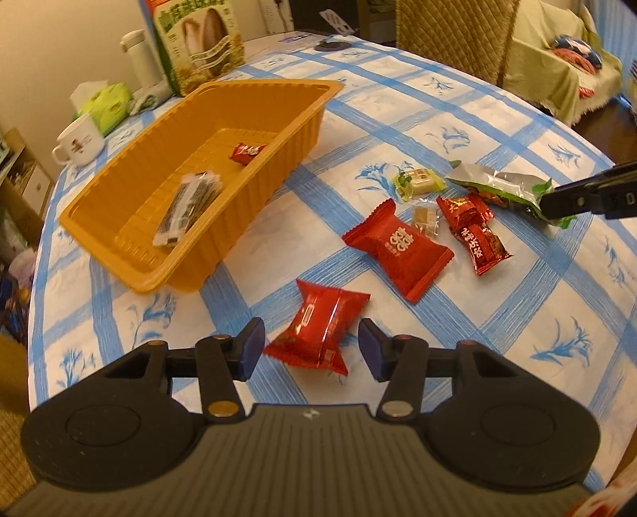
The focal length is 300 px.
How long would a straight line from the surface at [342, 290] to the surface at [372, 122] be (cm)? No need to be exact. Say it as you would aloud. twenty-four centimetres
What's the depth of the surface at [342, 290] in this frame (cm)? No need to be exact. Say it as you would aloud. nineteen centimetres
The surface at [227, 193] is how far from the camera (cm)? No need to be exact. Say it as you would aloud. nineteen centimetres
